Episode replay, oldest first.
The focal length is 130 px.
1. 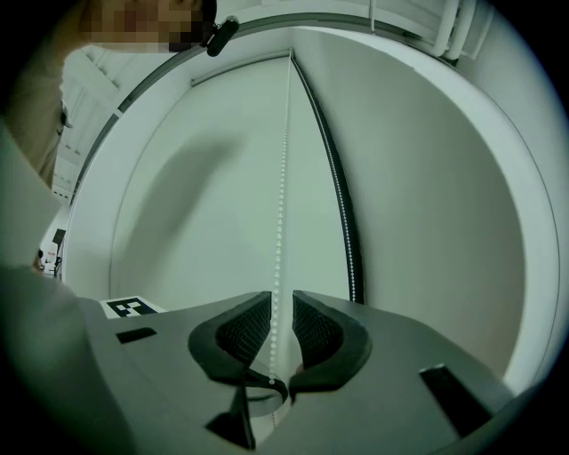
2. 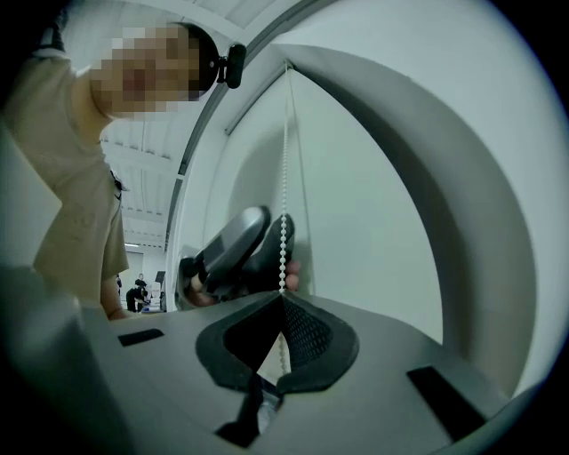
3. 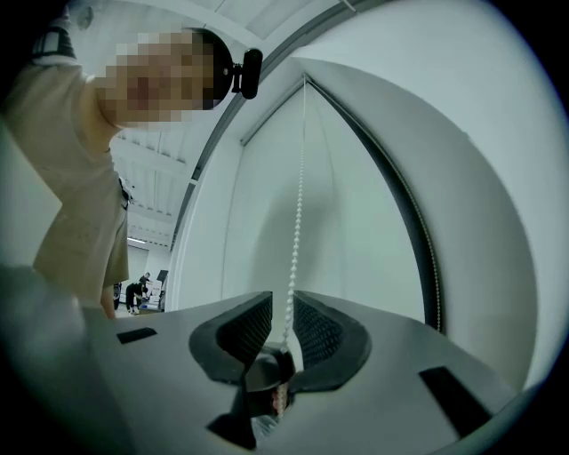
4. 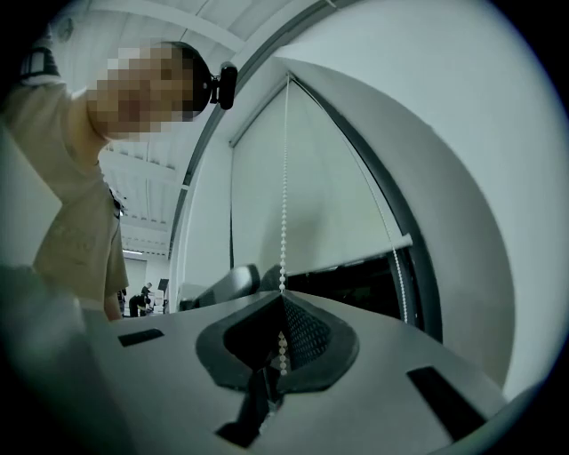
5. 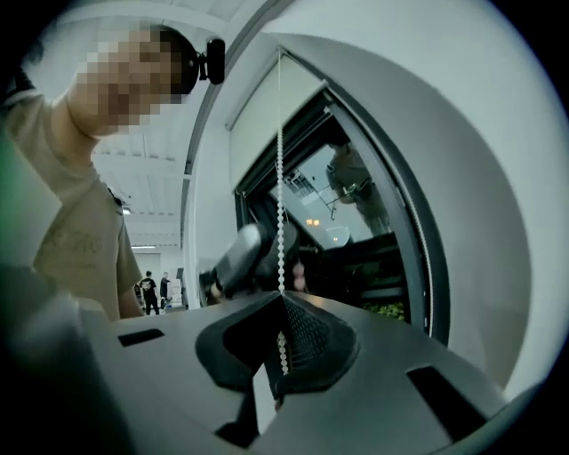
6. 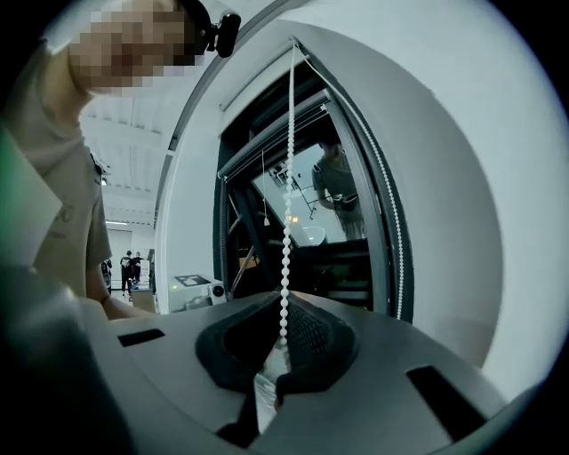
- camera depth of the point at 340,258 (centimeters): 94
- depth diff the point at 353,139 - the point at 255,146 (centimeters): -27
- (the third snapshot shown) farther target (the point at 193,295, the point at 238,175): point at 238,175
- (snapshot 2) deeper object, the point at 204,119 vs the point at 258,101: point at 204,119
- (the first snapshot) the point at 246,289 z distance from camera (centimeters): 18
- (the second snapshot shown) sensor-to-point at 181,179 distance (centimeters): 162
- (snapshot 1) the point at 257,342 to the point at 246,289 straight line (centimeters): 10
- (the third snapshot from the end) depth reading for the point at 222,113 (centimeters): 94
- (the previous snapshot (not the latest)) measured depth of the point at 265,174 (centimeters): 69
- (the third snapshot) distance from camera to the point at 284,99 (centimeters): 83
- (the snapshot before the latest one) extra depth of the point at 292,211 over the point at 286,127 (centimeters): 61
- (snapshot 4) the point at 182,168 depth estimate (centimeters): 141
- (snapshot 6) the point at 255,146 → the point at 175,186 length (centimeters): 47
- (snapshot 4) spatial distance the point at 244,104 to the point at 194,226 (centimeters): 103
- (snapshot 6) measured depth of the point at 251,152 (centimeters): 63
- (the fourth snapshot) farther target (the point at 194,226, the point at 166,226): point at 166,226
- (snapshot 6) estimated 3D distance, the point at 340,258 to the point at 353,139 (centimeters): 82
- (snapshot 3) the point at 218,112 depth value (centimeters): 99
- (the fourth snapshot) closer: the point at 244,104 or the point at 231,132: point at 244,104
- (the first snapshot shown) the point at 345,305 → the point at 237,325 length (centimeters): 6
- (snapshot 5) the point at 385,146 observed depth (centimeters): 23
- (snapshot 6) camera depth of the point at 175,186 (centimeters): 58
